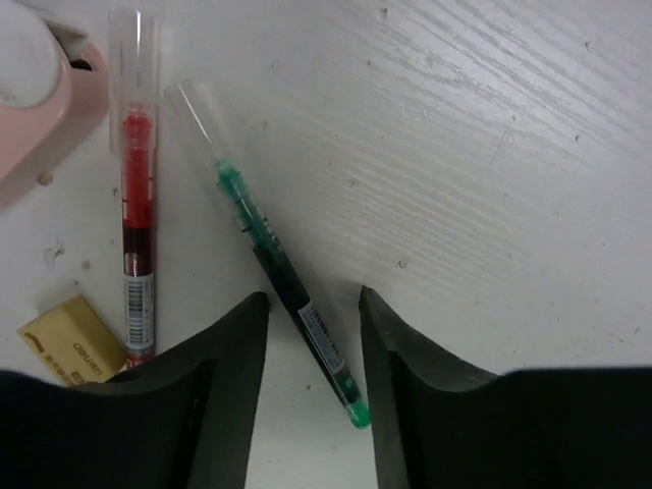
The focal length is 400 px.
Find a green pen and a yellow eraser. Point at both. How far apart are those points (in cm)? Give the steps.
Green pen: at (267, 250), depth ≈ 14.0 cm
Yellow eraser: at (69, 341), depth ≈ 14.6 cm
Offset in the image plane ≈ 8.1 cm
Depth offset = 14.6 − 14.0 = 0.6 cm
Straight-line distance = √(offset in the image plane² + depth offset²) = √(8.1² + 0.6²) = 8.1 cm
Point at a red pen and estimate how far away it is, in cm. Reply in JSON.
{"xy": [136, 224], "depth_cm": 13.5}
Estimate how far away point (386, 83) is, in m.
0.129
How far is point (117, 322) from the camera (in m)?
0.156
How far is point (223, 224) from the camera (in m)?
0.143
